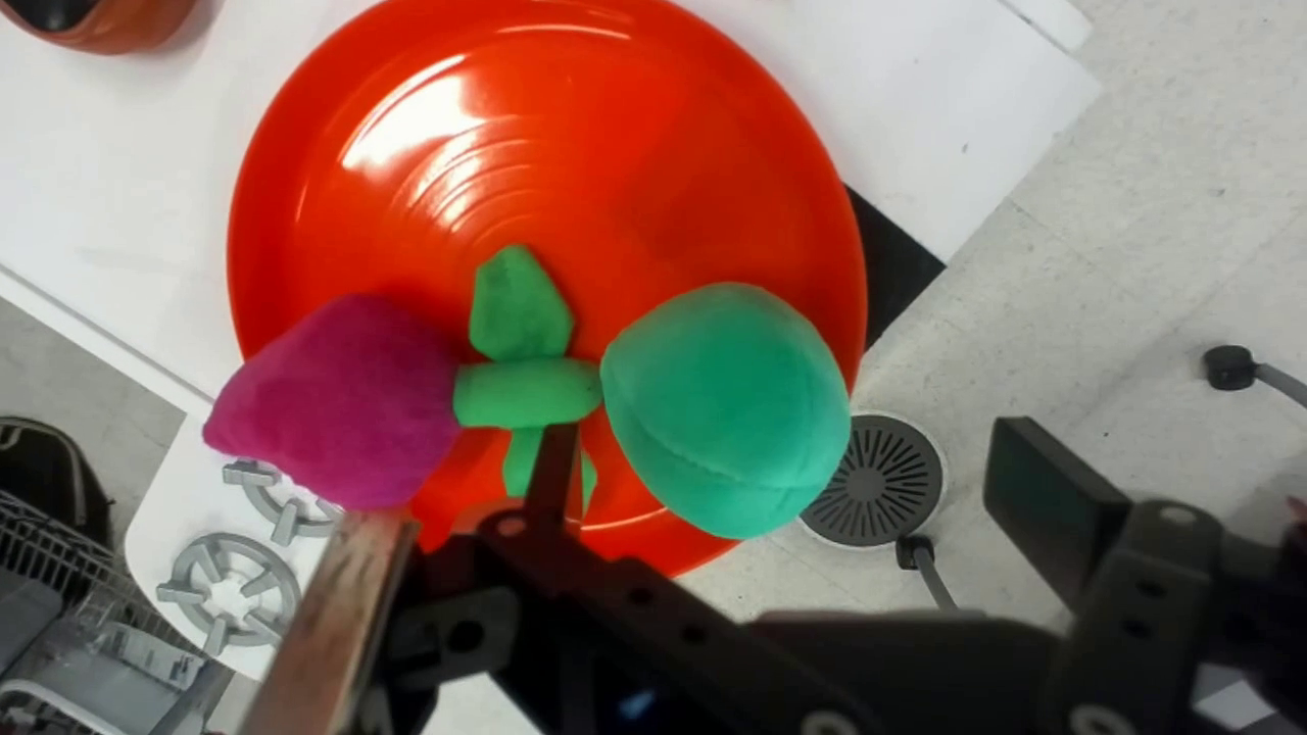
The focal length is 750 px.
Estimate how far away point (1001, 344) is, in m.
1.054
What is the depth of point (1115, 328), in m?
1.029
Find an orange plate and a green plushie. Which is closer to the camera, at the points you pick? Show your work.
Orange plate: at (565, 126), depth ≈ 21.0 cm
Green plushie: at (719, 371), depth ≈ 17.6 cm
Comparison: 17.6 < 21.0
Closer to the camera: green plushie
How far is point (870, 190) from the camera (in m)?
0.213
